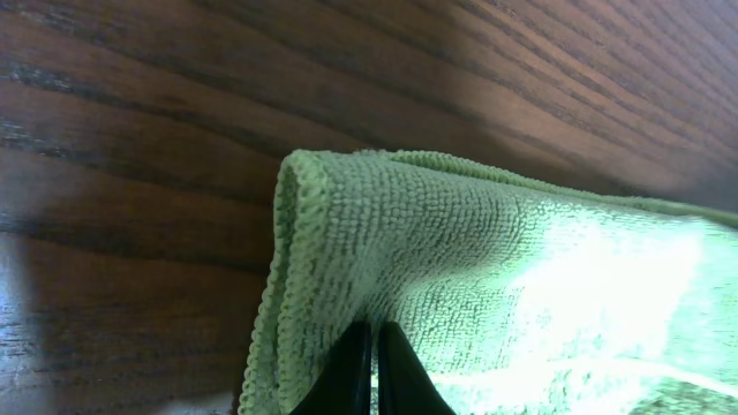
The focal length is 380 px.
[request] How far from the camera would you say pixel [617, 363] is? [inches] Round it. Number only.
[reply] 7
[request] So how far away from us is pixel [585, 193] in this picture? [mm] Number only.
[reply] 135
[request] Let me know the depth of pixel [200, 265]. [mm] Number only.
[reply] 78
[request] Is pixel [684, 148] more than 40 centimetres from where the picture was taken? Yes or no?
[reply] No
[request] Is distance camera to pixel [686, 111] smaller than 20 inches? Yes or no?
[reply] Yes
